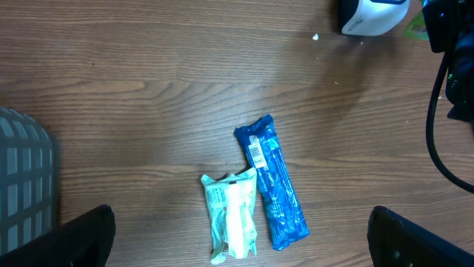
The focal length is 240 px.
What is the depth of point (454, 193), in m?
0.448
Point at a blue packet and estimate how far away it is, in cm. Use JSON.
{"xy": [257, 137], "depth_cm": 35.1}
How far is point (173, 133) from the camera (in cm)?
35.5
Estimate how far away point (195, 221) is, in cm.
35.6
